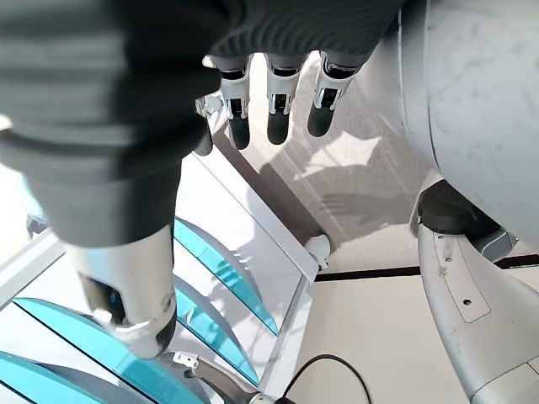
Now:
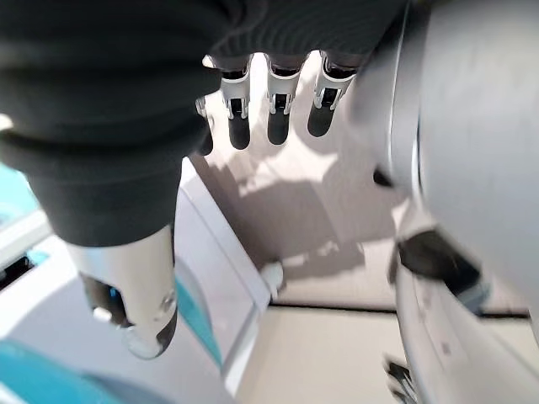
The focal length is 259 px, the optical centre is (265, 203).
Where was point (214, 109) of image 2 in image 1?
hidden
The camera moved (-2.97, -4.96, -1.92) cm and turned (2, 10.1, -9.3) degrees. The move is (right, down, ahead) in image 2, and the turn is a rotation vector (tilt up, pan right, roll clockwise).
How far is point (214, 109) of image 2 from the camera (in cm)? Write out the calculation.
In image 1: hidden, so can't triangulate
Depth by eye ≈ 83.1 cm
